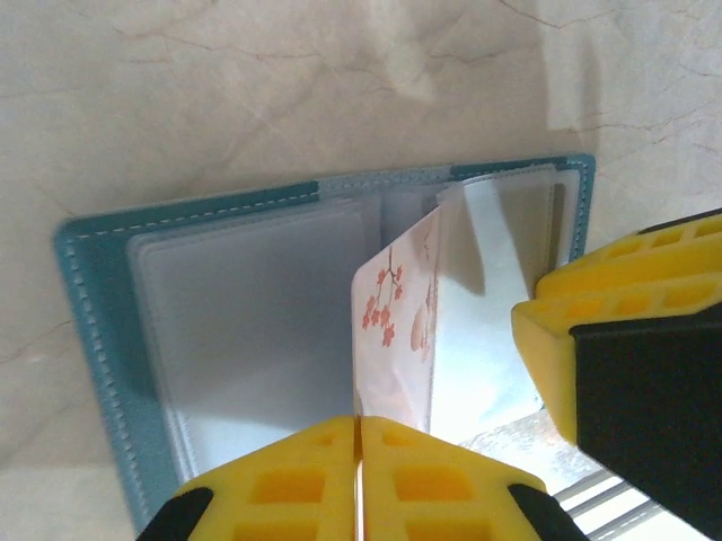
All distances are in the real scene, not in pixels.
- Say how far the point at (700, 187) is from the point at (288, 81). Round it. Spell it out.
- seventeen centimetres
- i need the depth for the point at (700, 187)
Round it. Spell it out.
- eighteen centimetres
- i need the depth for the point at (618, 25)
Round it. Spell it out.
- fourteen centimetres
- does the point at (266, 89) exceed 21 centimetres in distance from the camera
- nope
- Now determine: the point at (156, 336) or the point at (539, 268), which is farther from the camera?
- the point at (539, 268)
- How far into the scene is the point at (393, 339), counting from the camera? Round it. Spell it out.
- twelve centimetres
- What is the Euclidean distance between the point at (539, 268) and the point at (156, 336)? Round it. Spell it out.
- twelve centimetres
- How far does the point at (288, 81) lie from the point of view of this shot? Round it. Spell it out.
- eleven centimetres
